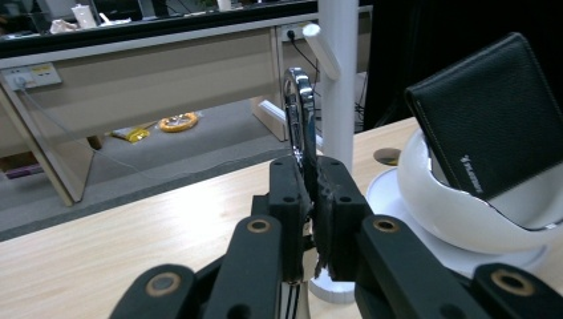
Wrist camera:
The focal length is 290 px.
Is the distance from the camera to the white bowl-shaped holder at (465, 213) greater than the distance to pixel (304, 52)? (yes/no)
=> No.
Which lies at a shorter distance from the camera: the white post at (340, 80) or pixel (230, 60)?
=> The white post at (340, 80).
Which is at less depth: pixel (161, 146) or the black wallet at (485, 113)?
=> The black wallet at (485, 113).
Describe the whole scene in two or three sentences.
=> A black two-fingered gripper is over a light wooden table, with a shiny metal loop at its fingertips and a white post with a peg just beyond. To the right, a black wallet rests in a white bowl-shaped holder. Behind the table are another desk, a grey floor with some yellow items on it, and wall or desk power outlets.
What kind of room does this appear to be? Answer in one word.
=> Office
